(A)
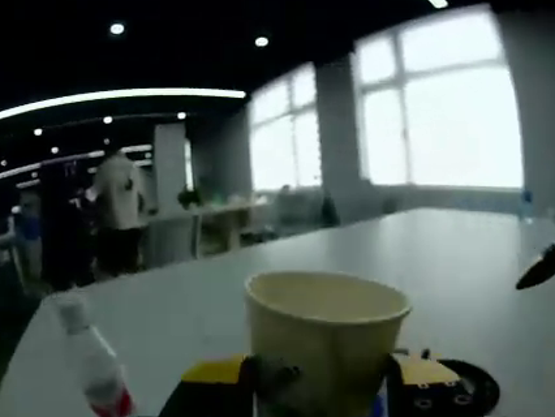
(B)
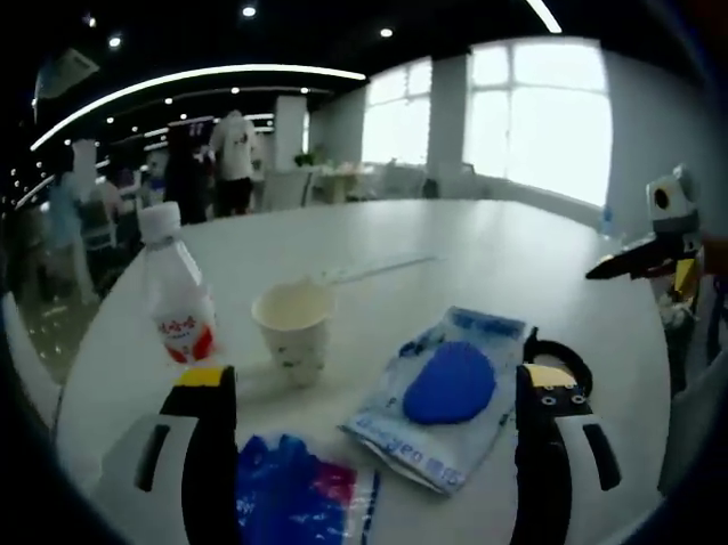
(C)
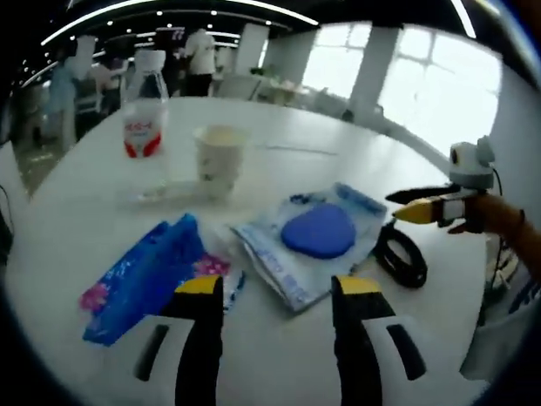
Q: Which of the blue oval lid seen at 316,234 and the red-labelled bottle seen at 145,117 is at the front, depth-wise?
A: red-labelled bottle
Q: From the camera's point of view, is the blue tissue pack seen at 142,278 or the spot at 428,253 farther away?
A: spot at 428,253
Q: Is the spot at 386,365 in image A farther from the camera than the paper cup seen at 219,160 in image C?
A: No
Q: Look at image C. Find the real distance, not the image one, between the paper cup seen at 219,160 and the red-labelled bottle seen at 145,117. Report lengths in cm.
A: 9.3
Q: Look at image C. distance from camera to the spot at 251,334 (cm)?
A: 11.8
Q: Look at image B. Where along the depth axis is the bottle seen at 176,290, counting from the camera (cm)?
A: 12.5
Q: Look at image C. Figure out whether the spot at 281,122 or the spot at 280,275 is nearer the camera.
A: spot at 280,275
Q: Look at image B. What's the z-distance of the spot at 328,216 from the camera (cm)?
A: 80.6
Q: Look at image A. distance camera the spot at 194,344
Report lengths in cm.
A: 40.9
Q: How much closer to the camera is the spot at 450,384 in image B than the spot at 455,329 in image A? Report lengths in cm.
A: 15.2
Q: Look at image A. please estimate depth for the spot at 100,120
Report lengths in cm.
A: 409.9
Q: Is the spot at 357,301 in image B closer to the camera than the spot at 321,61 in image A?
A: Yes
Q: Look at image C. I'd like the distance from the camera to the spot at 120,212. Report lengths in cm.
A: 16.9
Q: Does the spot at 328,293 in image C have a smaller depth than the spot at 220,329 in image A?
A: Yes
